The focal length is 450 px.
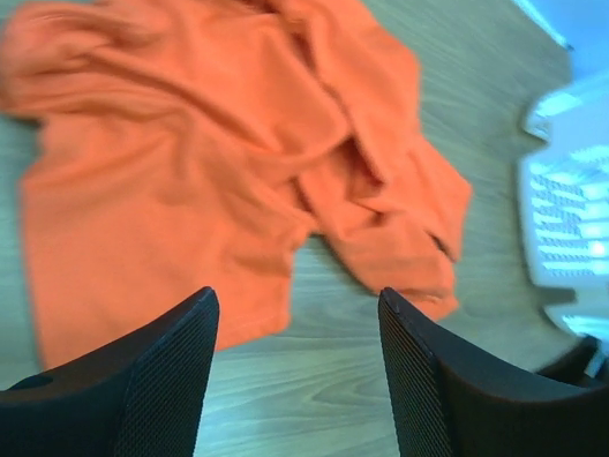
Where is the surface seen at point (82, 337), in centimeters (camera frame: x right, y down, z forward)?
(-12.0, 5.9, 24.4)

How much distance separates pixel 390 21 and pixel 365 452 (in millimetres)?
406

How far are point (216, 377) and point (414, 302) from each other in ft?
0.65

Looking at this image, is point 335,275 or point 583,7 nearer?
point 335,275

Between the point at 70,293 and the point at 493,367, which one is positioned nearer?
the point at 493,367

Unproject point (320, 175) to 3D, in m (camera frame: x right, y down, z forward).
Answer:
(0.012, -0.040, 0.348)

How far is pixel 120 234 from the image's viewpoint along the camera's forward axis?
0.865ft

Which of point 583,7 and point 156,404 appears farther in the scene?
point 583,7

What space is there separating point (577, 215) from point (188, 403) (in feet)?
1.79

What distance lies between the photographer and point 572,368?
309 millimetres

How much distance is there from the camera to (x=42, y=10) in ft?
0.72

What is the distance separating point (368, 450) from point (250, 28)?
1.129ft

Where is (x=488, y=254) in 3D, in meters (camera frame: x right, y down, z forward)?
(0.218, 0.031, 0.529)

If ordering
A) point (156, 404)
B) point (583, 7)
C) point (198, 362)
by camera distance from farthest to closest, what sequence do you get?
point (583, 7), point (198, 362), point (156, 404)

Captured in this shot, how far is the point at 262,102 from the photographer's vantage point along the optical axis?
33.1 centimetres

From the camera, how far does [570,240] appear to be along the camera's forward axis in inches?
20.86

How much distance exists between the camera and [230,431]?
29.2 centimetres

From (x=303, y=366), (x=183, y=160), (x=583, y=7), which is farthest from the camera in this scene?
(x=583, y=7)

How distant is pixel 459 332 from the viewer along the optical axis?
1.554 ft

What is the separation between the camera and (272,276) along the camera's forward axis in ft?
1.05

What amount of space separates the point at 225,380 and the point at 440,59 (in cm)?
41.6

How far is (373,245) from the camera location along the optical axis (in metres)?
0.36

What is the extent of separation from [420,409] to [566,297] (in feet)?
1.87
